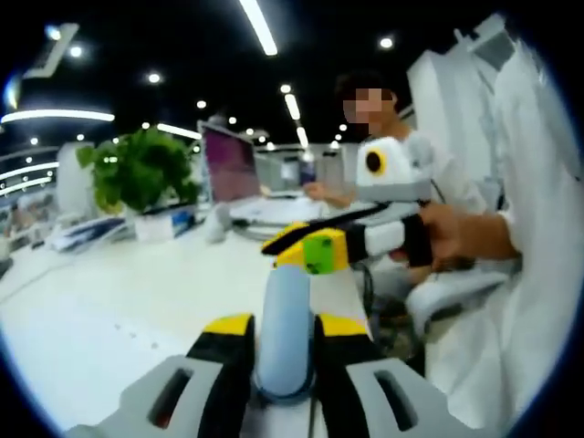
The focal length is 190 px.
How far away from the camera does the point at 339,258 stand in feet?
0.398

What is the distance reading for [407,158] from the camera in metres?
0.142

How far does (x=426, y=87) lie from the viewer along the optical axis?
5.153ft

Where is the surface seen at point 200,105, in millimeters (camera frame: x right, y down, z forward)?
(-2055, -2671, 3389)

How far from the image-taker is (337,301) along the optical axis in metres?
0.158

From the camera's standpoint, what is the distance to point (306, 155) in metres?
5.435

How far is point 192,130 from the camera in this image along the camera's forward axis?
455.1 cm

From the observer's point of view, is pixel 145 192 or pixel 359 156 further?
pixel 145 192

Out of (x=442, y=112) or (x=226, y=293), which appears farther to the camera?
(x=442, y=112)

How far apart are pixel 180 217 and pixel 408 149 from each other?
0.420 meters

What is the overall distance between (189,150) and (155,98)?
415.6 cm

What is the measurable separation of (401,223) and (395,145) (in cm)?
7.0

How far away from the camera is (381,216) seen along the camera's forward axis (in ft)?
0.475

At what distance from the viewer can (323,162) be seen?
542.8cm

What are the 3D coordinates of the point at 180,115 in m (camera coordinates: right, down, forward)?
(-2.772, -2.712, 3.665)

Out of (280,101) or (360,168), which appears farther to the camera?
(280,101)

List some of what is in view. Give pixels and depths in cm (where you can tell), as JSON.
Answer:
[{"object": "leafy green potted plant", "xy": [141, 169], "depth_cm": 29.9}, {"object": "small green block", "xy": [320, 252], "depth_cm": 11.8}, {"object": "seated person", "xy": [464, 187]}, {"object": "white tabletop", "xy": [119, 301]}, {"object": "monitor", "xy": [230, 164], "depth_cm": 54.0}]

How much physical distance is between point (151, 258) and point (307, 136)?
561.3 cm
